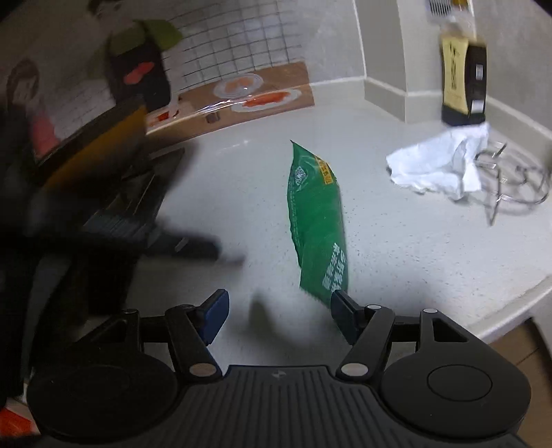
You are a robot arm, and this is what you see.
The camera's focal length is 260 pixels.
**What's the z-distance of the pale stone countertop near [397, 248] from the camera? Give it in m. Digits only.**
0.218

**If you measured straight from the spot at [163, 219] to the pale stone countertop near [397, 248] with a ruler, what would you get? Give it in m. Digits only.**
0.301

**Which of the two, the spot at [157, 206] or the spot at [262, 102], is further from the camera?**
spot at [262, 102]

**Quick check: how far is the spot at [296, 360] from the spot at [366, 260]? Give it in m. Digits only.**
0.105

